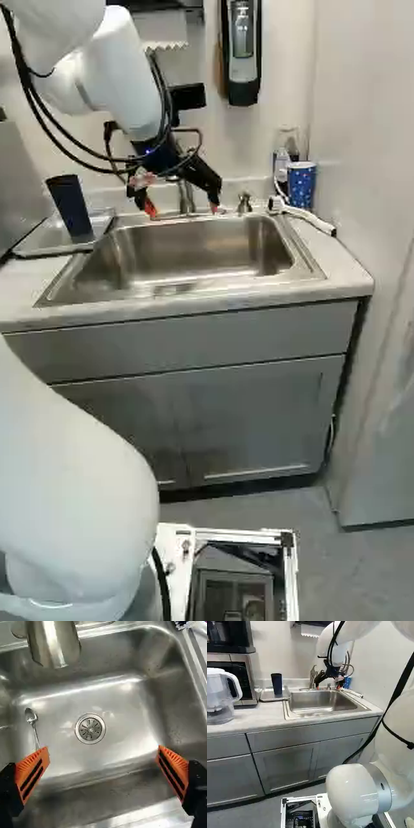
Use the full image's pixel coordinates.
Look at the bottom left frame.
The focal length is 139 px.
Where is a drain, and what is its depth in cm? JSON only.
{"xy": [89, 730], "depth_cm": 51.4}
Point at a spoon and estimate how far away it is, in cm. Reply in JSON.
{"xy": [31, 716], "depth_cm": 49.4}
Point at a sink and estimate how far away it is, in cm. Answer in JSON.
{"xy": [131, 724], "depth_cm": 51.8}
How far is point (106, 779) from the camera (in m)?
0.454
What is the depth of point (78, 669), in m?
0.461
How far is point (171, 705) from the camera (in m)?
0.428
